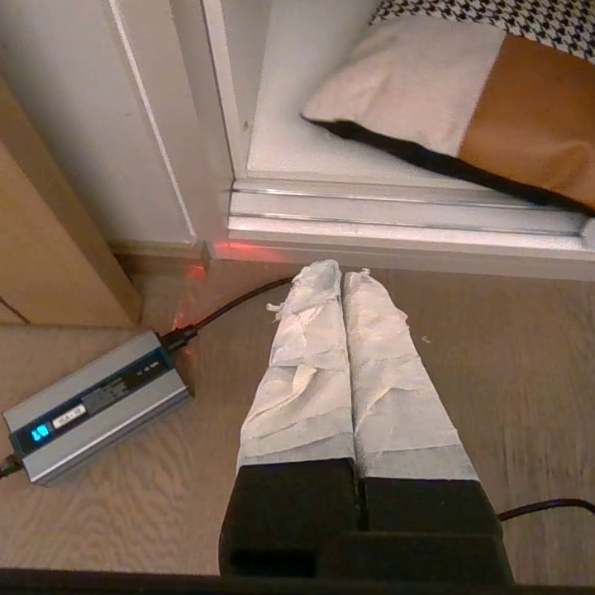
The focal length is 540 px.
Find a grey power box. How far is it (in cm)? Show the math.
Pixel: (75, 418)
Opposite edges: (17, 454), (172, 362)
Size in the image = √((172 − 17)² + (454 − 362)²) = 180 px
Real size ≈ 21.1 cm
Depth = focal length × real size / size in the image = 540 × 21.1 / 180 = 63.3 cm
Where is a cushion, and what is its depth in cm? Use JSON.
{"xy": [483, 85], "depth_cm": 66.7}
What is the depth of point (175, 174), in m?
0.62
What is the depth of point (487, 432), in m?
0.69
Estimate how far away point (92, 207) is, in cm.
67.7
